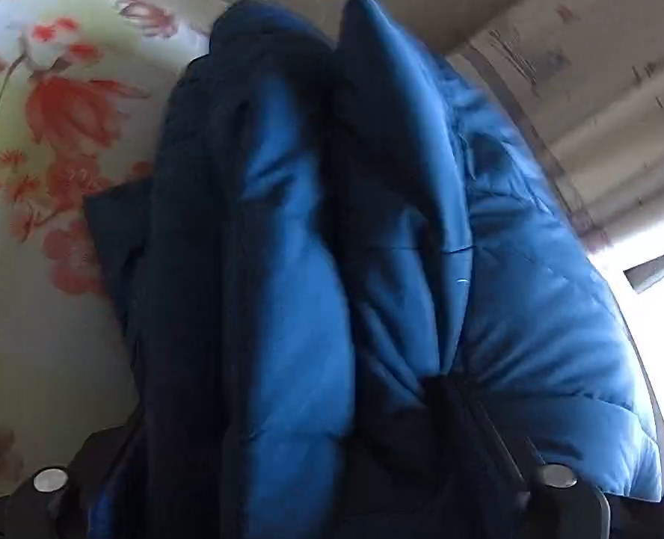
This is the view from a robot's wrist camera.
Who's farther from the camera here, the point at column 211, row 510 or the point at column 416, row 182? the point at column 416, row 182
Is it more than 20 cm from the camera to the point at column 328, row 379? no
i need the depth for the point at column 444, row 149 11.7 cm
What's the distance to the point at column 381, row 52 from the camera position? 12.1 cm
